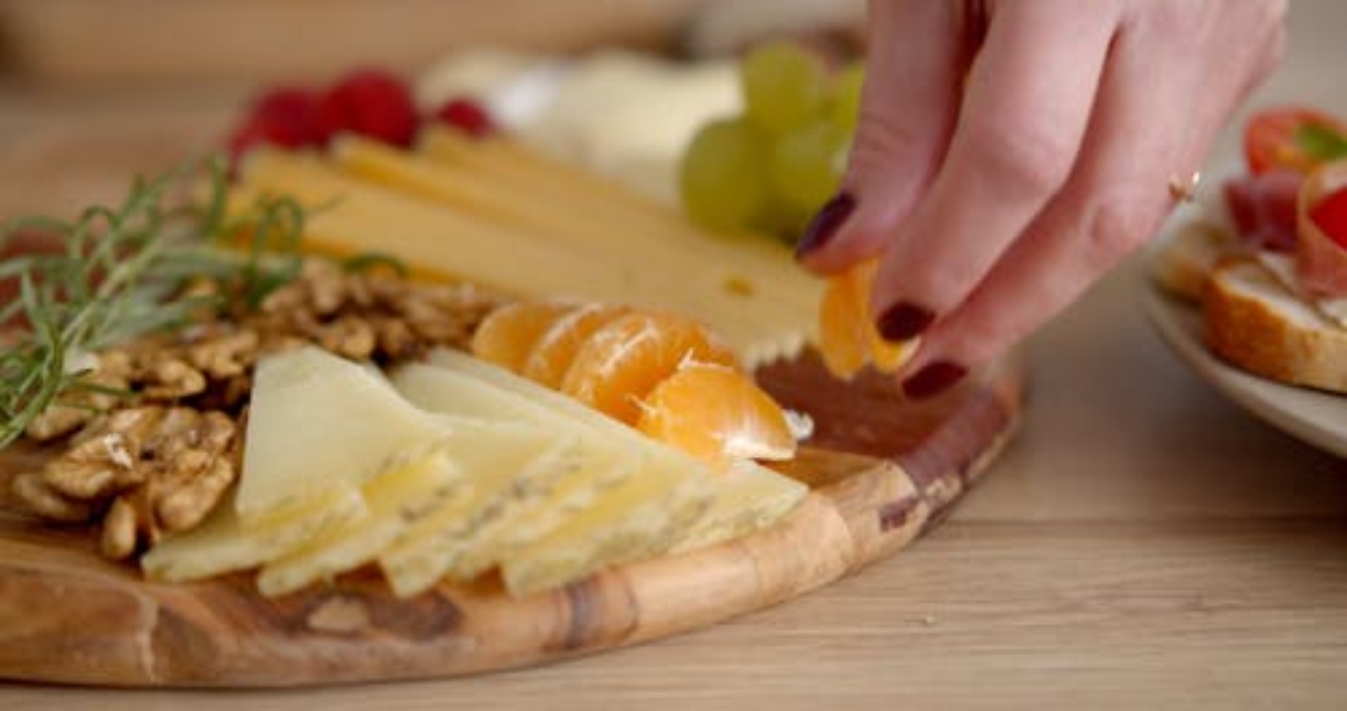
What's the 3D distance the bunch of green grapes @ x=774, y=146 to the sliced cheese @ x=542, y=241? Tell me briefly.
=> 6.6 centimetres or so.
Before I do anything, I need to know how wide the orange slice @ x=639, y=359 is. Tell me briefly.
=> Probably around 2.0 centimetres.
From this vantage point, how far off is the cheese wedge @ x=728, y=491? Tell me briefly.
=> It's 43.4 centimetres away.
